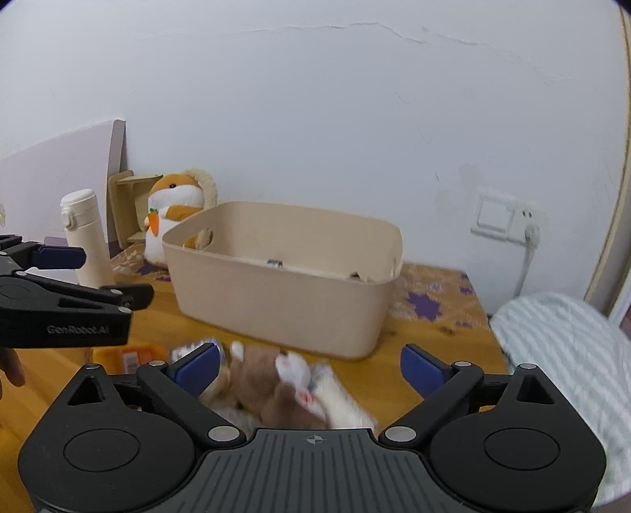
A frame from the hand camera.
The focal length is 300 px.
<question>Which sits closer to the camera, point (389, 106) or the brown plush toy near (272, 391), in this frame?</question>
<answer>The brown plush toy near (272, 391)</answer>
<question>Need to know if point (265, 324) is further from the camera than point (304, 85).</question>
<answer>No</answer>
<question>Next, the distance between point (389, 106) and point (258, 350).</question>
<answer>Roughly 46.2 centimetres</answer>
<question>Distance of the beige container near (276, 295) from the lens?</question>
<answer>Roughly 30.7 centimetres</answer>
<question>How far does point (410, 392) lie from the point of view of this shot?</question>
<answer>Roughly 29.9 centimetres</answer>
<question>i need the depth for point (258, 350)</question>
<answer>Roughly 25.3 centimetres</answer>
<question>Could you estimate how far point (559, 240) is from the camera?</question>
<answer>Roughly 50.3 centimetres</answer>
<question>Point (115, 296) — depth?</question>
<answer>Roughly 15.3 centimetres</answer>
